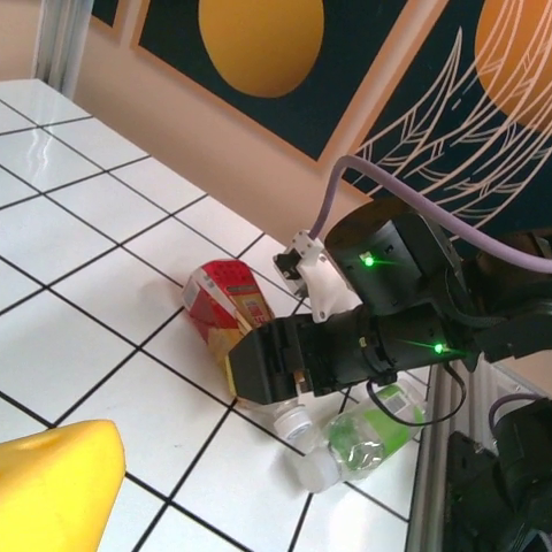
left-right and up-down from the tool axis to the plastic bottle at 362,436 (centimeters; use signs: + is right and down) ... (2, 23)
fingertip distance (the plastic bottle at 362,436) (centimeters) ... 33
